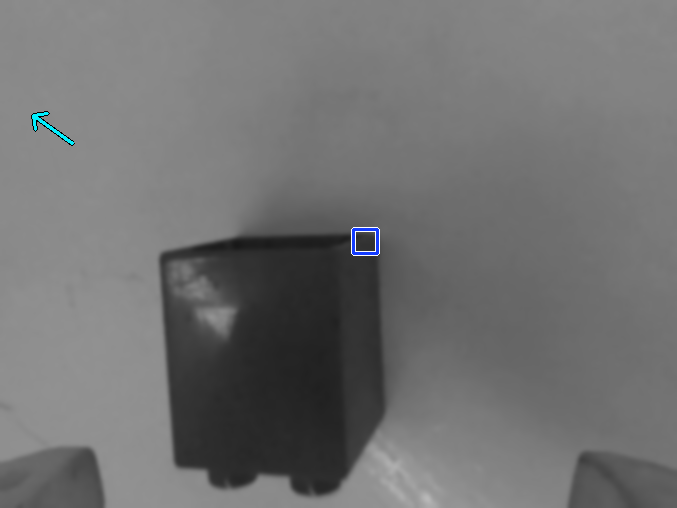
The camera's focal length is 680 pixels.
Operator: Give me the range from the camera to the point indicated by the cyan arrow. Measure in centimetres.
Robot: About 15.4 cm.
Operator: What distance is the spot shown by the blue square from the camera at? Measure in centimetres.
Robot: That's 12.7 cm.
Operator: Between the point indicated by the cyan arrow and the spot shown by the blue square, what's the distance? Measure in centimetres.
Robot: Close to 8.6 cm.
